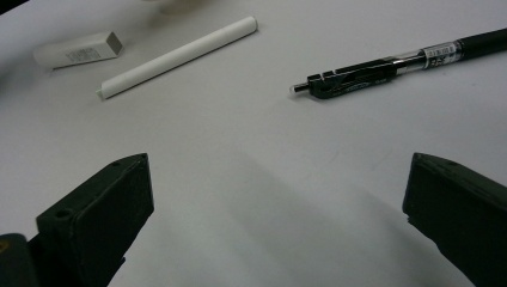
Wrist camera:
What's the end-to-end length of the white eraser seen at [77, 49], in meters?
0.092

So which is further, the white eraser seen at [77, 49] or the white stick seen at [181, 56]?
white eraser

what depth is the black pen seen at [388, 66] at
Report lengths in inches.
5.9

